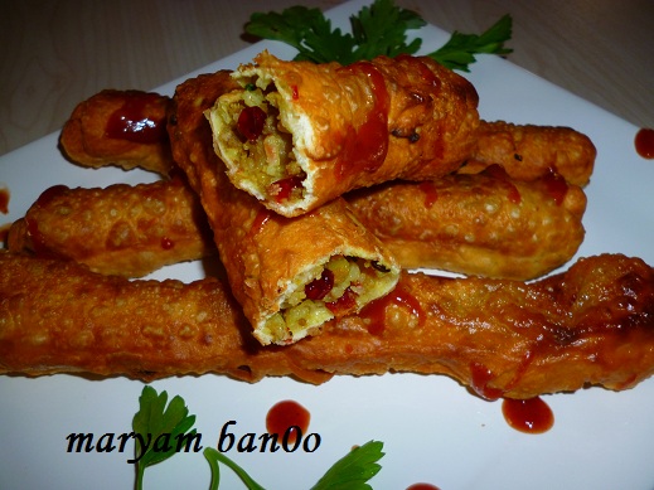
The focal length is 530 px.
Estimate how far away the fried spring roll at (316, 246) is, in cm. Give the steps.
Edge pixels: (210, 73), (330, 321)
True size: about 11.2 cm
Apparent size = sqrt((330 - 210)^2 + (321 - 73)^2) = 276 px
Depth = focal length * true size / apparent size = 530 * 11.2 / 276 = 21.5 cm
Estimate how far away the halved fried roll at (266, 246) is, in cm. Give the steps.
Edge pixels: (208, 74), (332, 320)
True size: about 11.2 cm
Apparent size = sqrt((332 - 208)^2 + (320 - 74)^2) = 275 px
Depth = focal length * true size / apparent size = 530 * 11.2 / 275 = 21.6 cm
